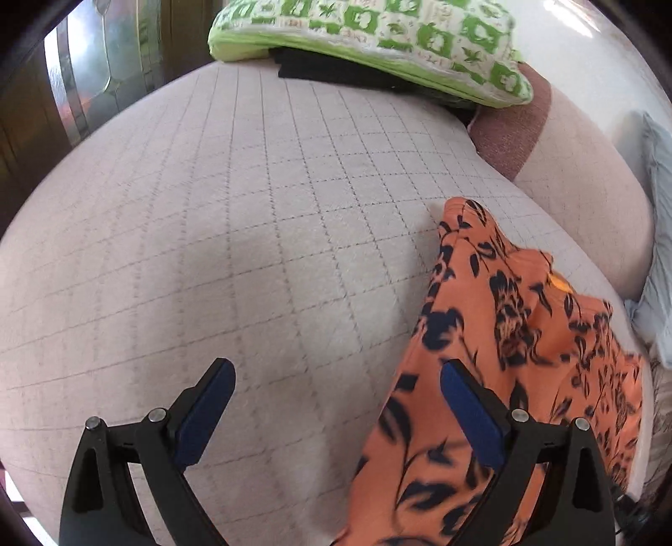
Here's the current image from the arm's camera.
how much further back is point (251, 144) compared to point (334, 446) 9.8 cm
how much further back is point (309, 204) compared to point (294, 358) 5.5 cm
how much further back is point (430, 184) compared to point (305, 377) 11.2 cm
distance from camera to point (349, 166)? 23.4 cm
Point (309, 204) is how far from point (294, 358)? 12.1 cm
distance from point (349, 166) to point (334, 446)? 23.6 cm
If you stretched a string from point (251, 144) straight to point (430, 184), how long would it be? 19.5 cm
